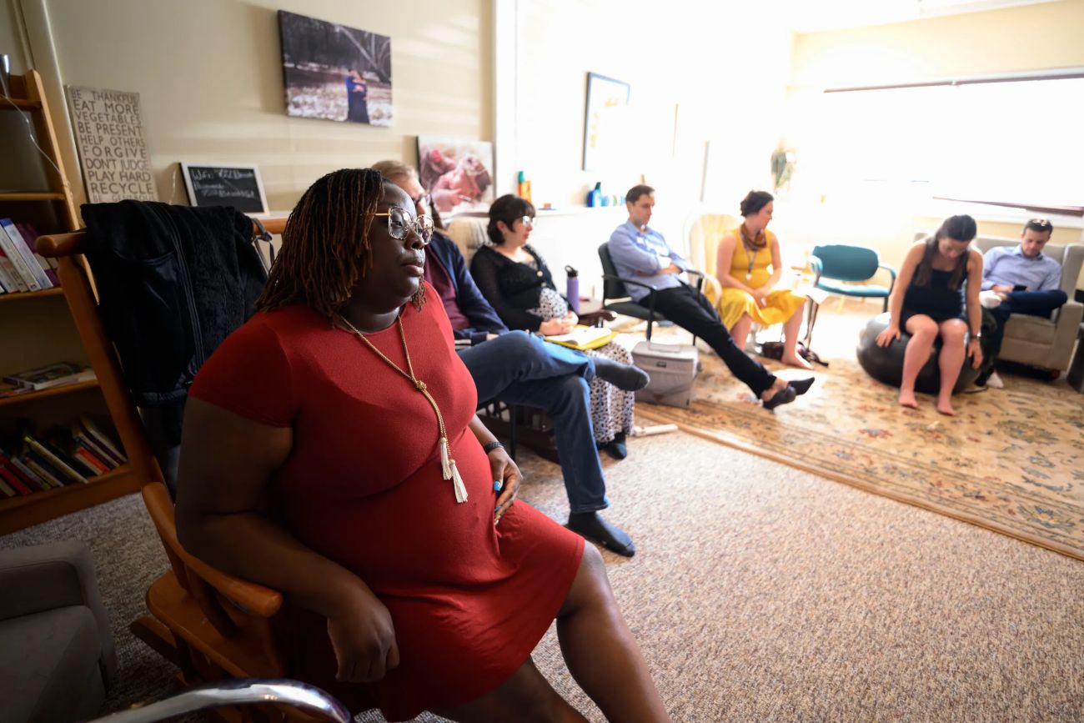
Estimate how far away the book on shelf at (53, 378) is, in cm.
203.3
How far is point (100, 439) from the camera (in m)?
2.154
